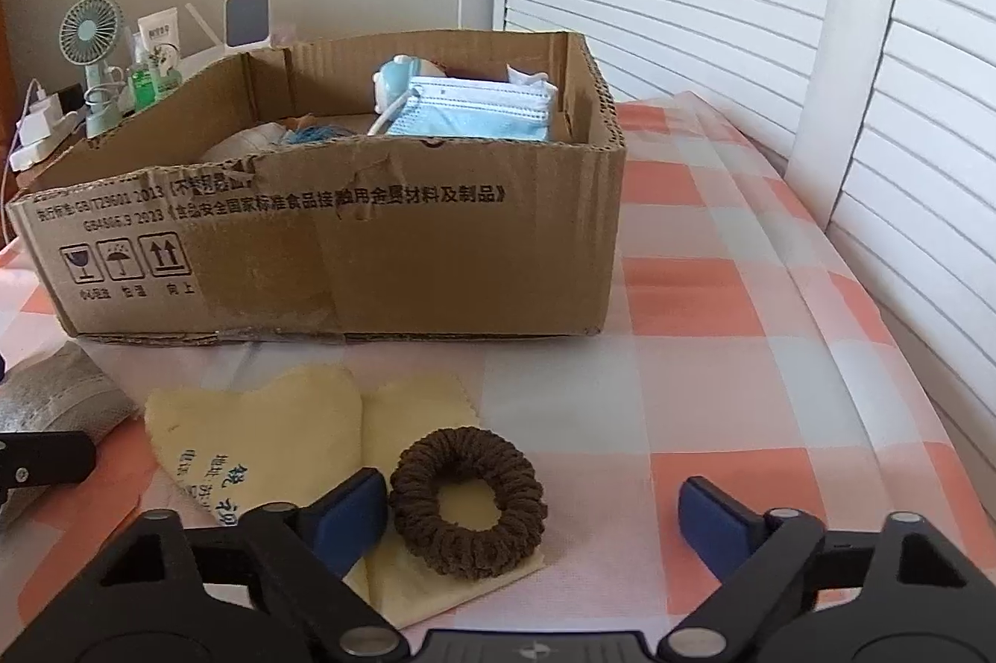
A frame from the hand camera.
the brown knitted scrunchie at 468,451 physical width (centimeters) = 4.0
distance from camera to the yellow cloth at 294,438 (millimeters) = 159
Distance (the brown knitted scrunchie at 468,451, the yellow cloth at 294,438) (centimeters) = 5.6
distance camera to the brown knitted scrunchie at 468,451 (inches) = 6.1
